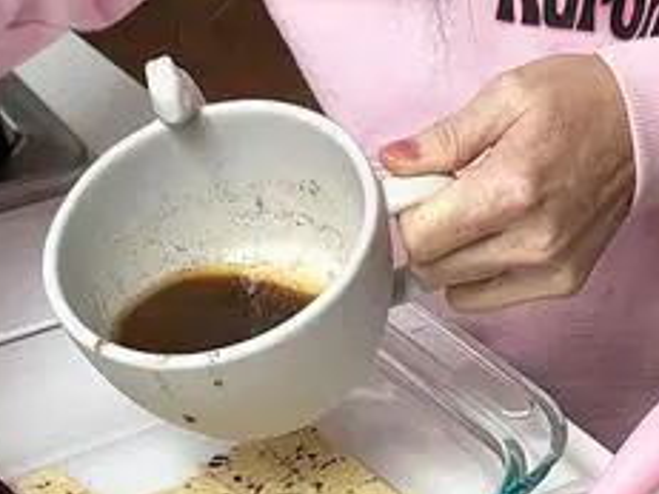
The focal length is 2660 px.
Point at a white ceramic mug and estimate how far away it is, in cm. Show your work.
Pixel: (221, 224)
Edges: (67, 198), (386, 309)
Span in the image = sqrt((386 - 67)^2 + (309 - 198)^2) = 338 px
Physical span ≈ 11.4 cm
Distance from the camera = focal length * physical span / span in the image = 2660 * 11.4 / 338 = 89.7 cm
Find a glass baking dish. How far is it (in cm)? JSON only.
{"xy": [124, 461], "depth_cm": 95.2}
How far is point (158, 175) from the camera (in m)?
0.904
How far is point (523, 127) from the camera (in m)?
0.861
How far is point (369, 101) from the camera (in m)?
1.012
